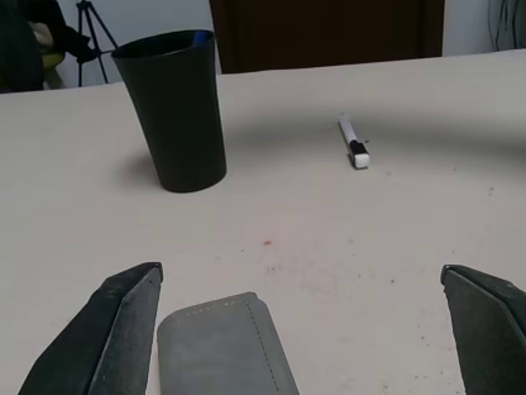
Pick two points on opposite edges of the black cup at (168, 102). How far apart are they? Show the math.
Real size ~ 13.1 cm
Edges: (162, 35), (176, 191)
Size in the image = sqrt((176 - 162)**2 + (191 - 35)**2) = 157 px
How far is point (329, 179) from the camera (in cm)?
39.7
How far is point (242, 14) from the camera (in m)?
2.153
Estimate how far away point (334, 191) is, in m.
0.380
